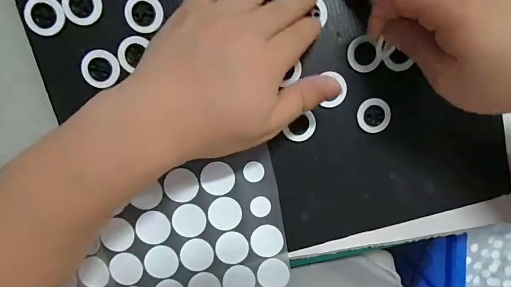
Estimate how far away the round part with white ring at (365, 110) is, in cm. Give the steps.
Endpoints: (373, 98), (373, 134)
Real span ≈ 3.0 cm
Span in the image = 134 - 98 = 36 px
Focal length ≈ 340 px
Distance = focal length × real span / span in the image = 340 × 3.0 / 36 = 28.3 cm
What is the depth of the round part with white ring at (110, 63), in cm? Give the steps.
Endpoints: (80, 69), (120, 69)
Real span ≈ 3.2 cm
Span in the image = 120 - 80 = 40 px
Distance = focal length × real span / span in the image = 340 × 3.2 / 40 = 27.2 cm
